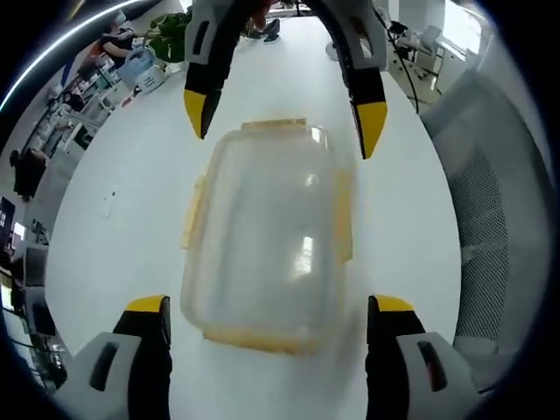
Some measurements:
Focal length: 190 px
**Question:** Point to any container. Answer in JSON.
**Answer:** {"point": [267, 241]}

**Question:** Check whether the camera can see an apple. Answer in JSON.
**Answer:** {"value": false}

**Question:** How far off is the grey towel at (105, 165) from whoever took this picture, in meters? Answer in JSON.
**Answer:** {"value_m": null}

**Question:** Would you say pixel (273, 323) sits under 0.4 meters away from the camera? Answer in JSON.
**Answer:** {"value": true}

